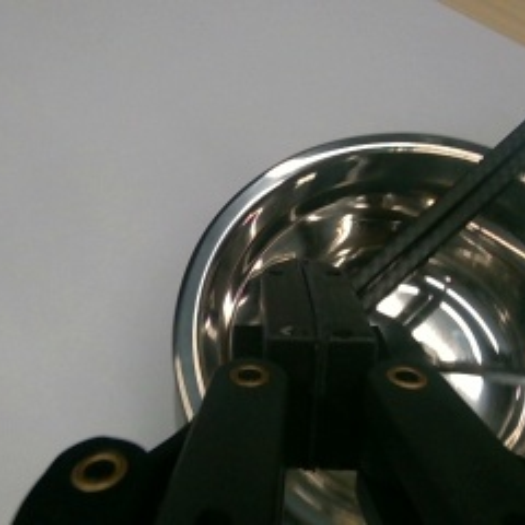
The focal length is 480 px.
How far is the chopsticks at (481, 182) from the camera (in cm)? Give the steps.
Real span ≈ 1.1 cm
Opposite edges: (472, 172), (496, 198)
Apparent span = √((496 − 472)² + (198 − 172)²) = 35 px
Depth = focal length × real span ÷ apparent span = 480 × 1.1 ÷ 35 = 15.1 cm
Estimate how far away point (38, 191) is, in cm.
23.5
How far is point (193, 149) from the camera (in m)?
0.239
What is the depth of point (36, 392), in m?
0.185
